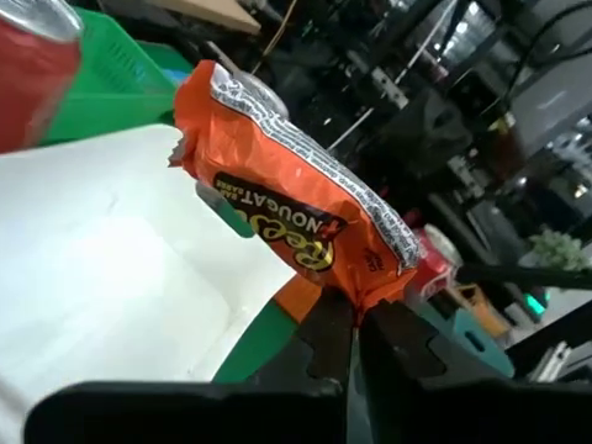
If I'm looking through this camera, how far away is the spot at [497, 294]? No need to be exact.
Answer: That's 85 cm.
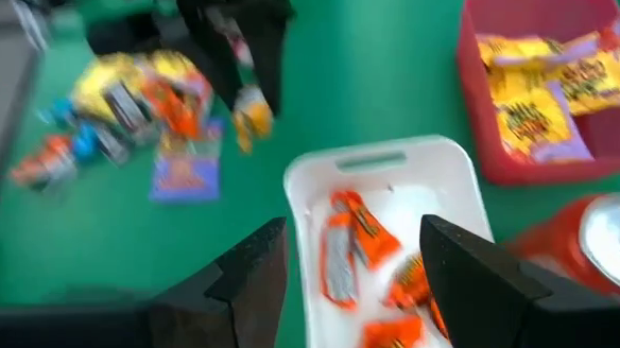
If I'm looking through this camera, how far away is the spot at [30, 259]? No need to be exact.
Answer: That's 36 cm.
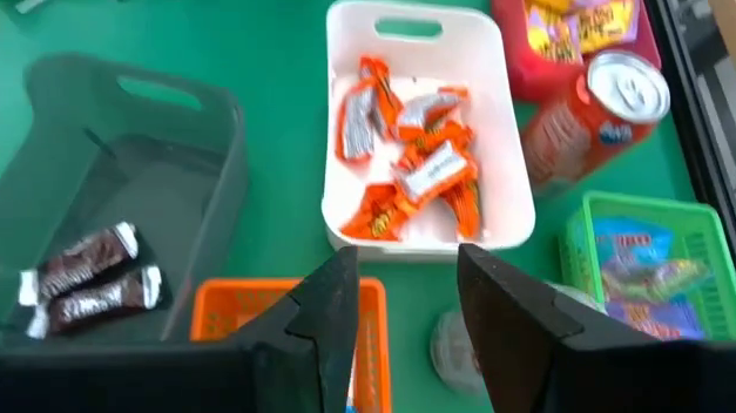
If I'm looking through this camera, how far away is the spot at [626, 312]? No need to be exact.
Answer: That's 27 cm.
